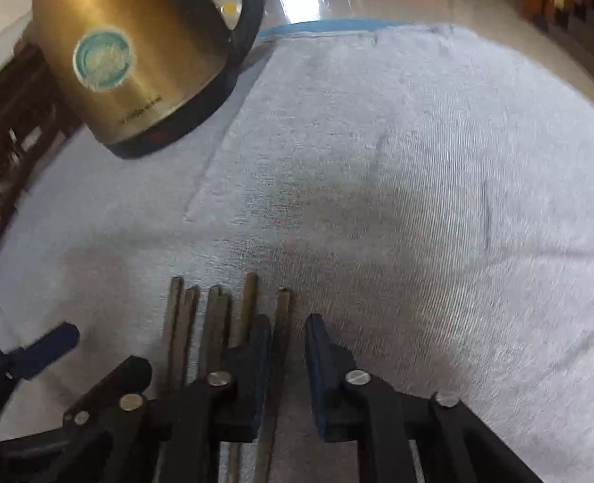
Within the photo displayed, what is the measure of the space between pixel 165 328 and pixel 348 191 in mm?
120

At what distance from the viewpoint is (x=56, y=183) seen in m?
0.249

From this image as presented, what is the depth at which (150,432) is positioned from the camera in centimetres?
5.9

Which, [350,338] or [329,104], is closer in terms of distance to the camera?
[350,338]

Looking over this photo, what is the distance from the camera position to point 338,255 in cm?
13.2

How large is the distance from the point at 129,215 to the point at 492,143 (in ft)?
0.798

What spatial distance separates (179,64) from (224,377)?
0.207m

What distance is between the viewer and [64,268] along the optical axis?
0.589 feet

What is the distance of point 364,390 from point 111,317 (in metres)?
0.157

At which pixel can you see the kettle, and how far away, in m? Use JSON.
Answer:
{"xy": [129, 43], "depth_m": 0.136}

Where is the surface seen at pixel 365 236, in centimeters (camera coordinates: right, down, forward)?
(3.2, -0.3, 13.3)

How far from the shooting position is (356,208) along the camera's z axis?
0.140 m

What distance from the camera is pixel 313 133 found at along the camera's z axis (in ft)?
0.555

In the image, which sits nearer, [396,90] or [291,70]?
[396,90]

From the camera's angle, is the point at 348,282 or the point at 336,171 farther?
the point at 336,171

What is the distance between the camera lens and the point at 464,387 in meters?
0.092

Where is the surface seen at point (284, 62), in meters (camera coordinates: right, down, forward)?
(-0.010, -0.157, 0.218)

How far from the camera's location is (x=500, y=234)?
113 millimetres
